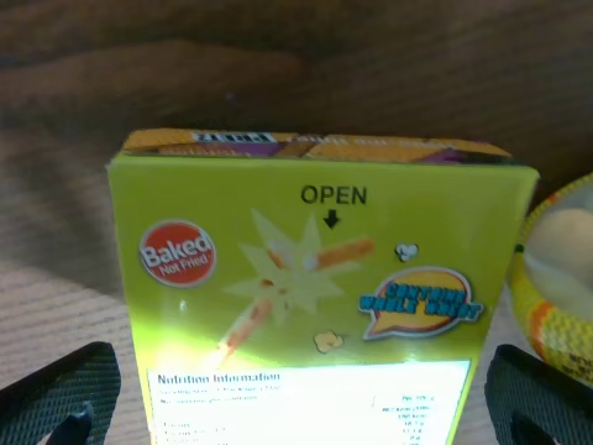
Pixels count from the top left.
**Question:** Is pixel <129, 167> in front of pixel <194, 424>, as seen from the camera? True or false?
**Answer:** true

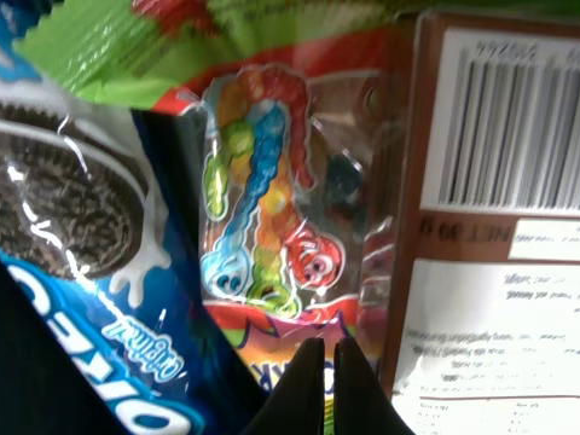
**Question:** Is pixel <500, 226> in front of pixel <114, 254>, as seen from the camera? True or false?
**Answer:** true

